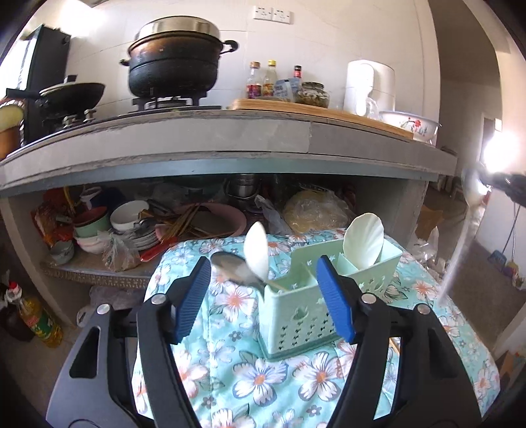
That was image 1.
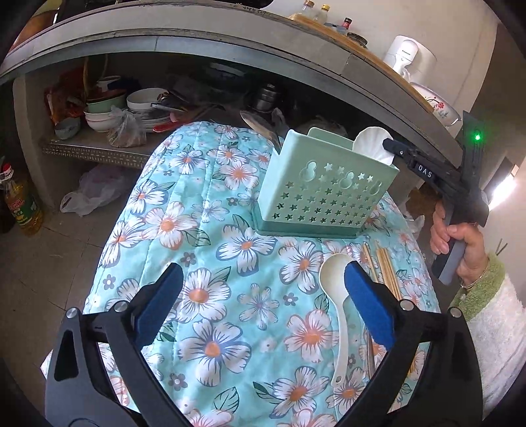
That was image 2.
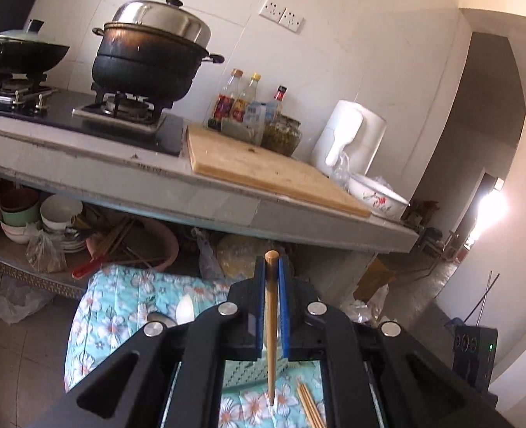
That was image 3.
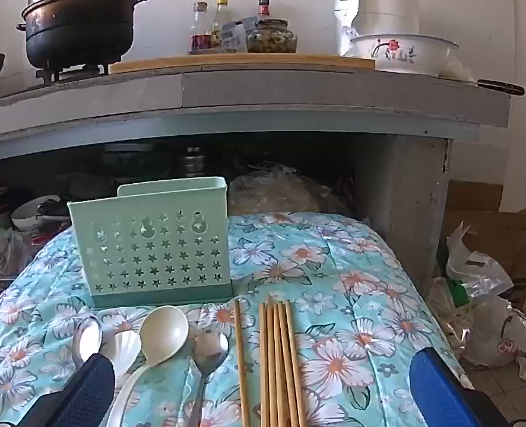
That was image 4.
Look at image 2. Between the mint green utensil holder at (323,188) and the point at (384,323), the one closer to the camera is the point at (384,323).
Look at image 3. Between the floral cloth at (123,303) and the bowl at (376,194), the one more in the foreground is the floral cloth.
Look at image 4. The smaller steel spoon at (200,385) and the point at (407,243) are 22 inches apart.
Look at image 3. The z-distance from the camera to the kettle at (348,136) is 29 inches.
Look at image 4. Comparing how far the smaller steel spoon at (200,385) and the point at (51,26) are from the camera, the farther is the point at (51,26).
